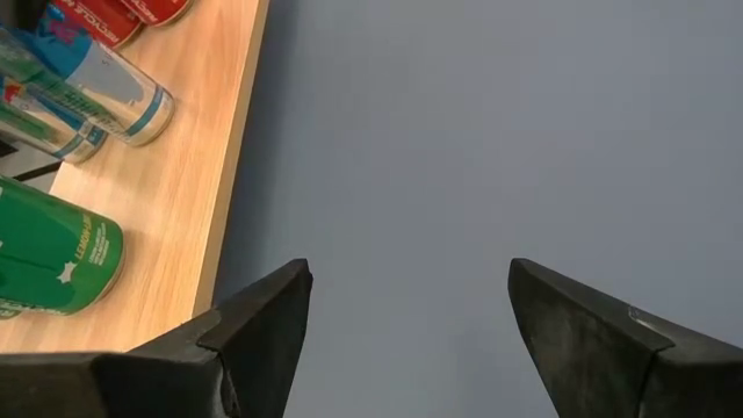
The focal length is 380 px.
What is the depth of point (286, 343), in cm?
8.6
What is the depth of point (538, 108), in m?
0.226
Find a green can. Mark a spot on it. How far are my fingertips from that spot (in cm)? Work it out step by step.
Where the fingertips would meet: pixel (409, 278), depth ≈ 11.0 cm
Green can: pixel (60, 242), depth ≈ 21.2 cm
Forward = object depth - fingertip depth = 21.2 - 11.0 = 10.2 cm
Right of the fingertips ≈ -19.0 cm
Down from the fingertips ≈ -0.2 cm
Straight-line distance = sqrt(forward^2 + right^2 + down^2) = sqrt(10.2^2 + (-19.0)^2 + (-0.2)^2) = 21.6 cm
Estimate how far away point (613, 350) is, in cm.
6.6
